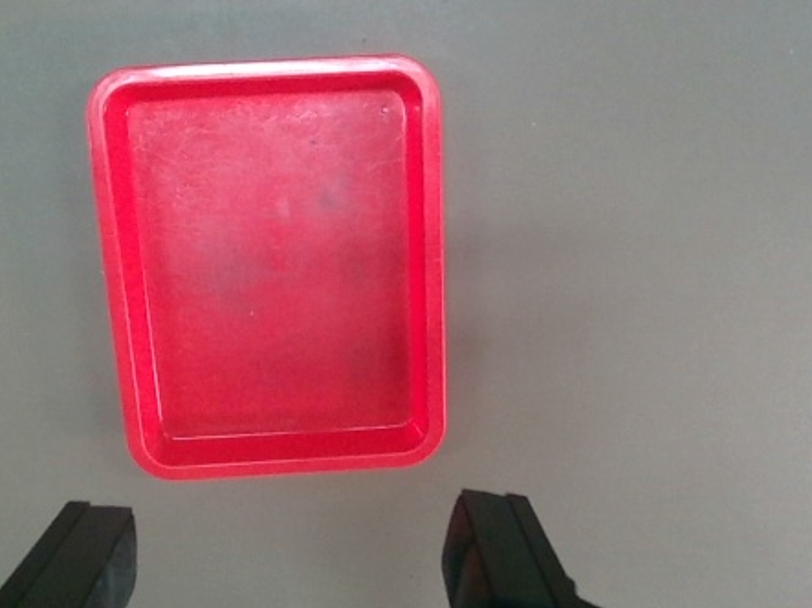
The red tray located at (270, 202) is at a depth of 56.9 centimetres.
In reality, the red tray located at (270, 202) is 26.4 centimetres wide.
